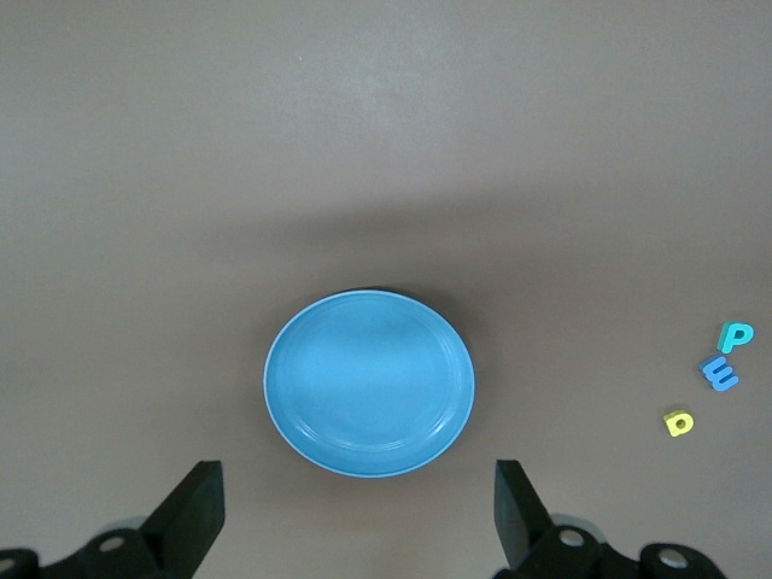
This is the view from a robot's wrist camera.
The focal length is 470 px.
From where the picture was taken, the blue plate at [370, 374] is about 45.5cm away.
